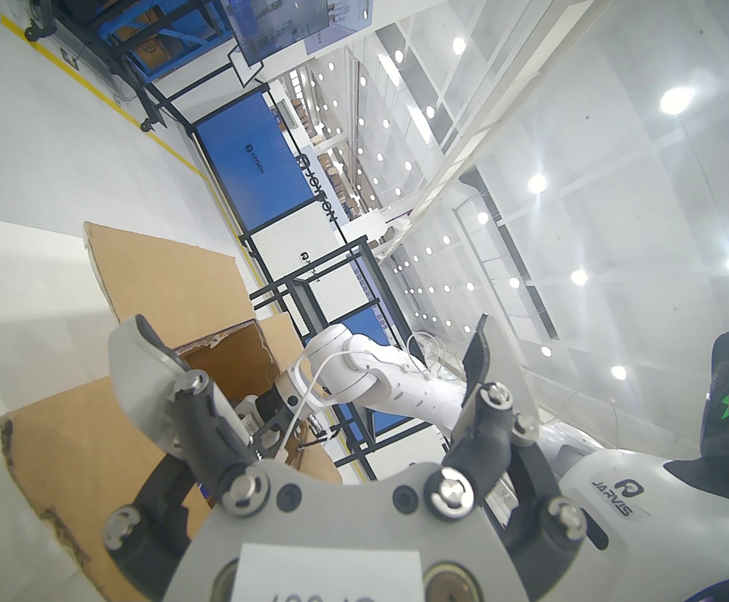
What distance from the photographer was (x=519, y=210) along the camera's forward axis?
15.668ft

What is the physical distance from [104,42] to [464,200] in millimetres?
5676

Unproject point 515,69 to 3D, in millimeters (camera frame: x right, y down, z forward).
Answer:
(2184, -3092, 3335)

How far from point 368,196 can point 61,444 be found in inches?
270.61

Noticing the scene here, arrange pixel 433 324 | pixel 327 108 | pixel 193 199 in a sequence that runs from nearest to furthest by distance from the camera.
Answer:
pixel 193 199 → pixel 327 108 → pixel 433 324

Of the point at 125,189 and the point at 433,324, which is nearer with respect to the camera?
the point at 125,189

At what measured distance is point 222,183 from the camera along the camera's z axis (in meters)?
3.229

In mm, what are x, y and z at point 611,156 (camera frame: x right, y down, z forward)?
(3645, -2068, 3482)

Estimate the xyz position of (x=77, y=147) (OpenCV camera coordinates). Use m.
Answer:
(-1.455, -0.852, 1.338)

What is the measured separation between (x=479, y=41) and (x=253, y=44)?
3.361 m

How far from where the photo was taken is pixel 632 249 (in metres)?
3.708

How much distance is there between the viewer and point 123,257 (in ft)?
0.753

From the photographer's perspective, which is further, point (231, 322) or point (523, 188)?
point (523, 188)

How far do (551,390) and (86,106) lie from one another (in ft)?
25.099

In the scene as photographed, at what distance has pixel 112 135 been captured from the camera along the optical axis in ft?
5.571

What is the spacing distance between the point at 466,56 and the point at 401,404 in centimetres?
540.0

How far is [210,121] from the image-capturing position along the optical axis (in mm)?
3212

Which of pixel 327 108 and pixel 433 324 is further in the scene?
pixel 433 324

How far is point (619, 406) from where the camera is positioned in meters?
4.549

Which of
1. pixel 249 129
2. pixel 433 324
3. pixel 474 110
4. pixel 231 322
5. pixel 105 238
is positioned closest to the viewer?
pixel 105 238

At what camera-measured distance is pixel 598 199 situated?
12.570ft

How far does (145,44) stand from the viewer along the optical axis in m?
2.161

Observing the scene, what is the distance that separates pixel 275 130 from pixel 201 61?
3.063 ft
